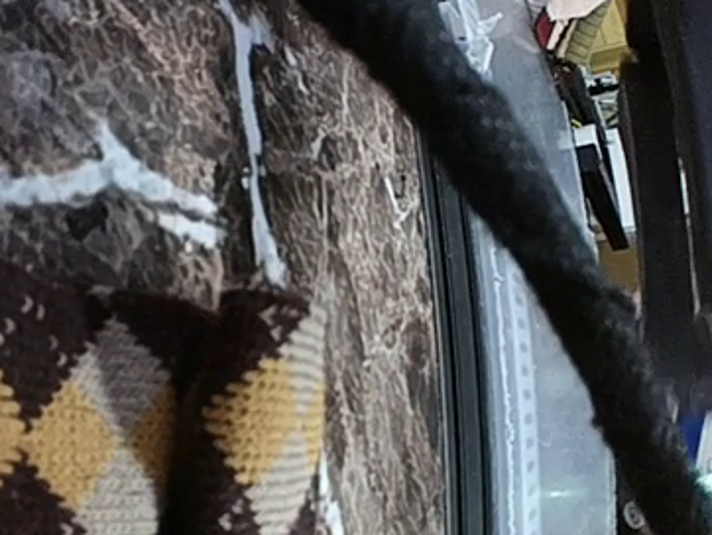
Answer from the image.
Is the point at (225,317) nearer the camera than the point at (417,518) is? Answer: Yes.
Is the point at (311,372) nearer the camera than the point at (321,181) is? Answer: Yes.
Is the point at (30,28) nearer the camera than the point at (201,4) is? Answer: Yes.
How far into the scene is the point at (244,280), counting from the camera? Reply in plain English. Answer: It's 12.5 centimetres away.
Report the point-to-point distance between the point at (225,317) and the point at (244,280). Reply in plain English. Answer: That's roughly 3.4 centimetres.
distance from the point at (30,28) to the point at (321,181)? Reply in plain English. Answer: About 8.4 centimetres apart.
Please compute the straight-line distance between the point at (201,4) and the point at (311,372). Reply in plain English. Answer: 8.0 centimetres
